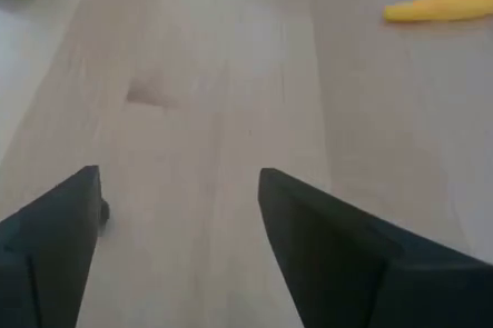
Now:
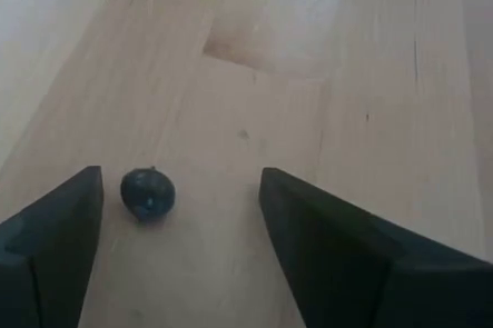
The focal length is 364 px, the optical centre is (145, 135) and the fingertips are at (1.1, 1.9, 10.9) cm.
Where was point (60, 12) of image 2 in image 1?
[13, 82]
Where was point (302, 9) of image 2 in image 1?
[197, 57]
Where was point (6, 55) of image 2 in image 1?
out of view
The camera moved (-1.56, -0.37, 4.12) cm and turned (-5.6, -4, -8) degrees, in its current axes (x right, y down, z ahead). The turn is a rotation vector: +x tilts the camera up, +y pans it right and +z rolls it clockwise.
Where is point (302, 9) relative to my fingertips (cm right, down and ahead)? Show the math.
In image 1: (197, 57)
Lens distortion: small
With the camera's turn undone = (197, 57) rotated by (5.6, 4, 8) degrees = (238, 28)
Shift in x = 238 - 302 = -64 px
Pixels from centre = 238 - 145 = 93 px
Depth = (focal length · move right - pixels from centre · move ahead) / shift = (364 · (-1.56) - 93 · 4.12) / (-64) = (-567.84 - 383.16) / (-64) = -951 / (-64) = 14.9 cm
Right of the camera = (x - centre x) · depth / focal length = (302 - 145) · 14.9 / 364 = 6.4 cm
Down from the camera = (y - centre y) · depth / focal length = (9 - 135) · 14.9 / 364 = -5.2 cm
Offset = (right, down, depth) - fingertips = (6.4, -5.2, 14.9) - (1.1, 1.9, 10.9) = (5.3, -7.1, 4.0) cm
Would the fingertips close on that exact spot? no
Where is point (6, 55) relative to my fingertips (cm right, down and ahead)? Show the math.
In image 1: out of view, so can't triangulate
Depth by eye ≈ 14.0 cm
Right of the camera = (x - centre x) · depth / focal length = (6 - 145) · 14.0 / 364 = -5.3 cm
Down from the camera = (y - centre y) · depth / focal length = (55 - 135) · 14.0 / 364 = -3.1 cm
Offset = (right, down, depth) - fingertips = (-5.3, -3.1, 14.0) - (1.1, 1.9, 10.9) = (-6.4, -5.0, 3.1) cm
Would the fingertips close on that exact spot? no
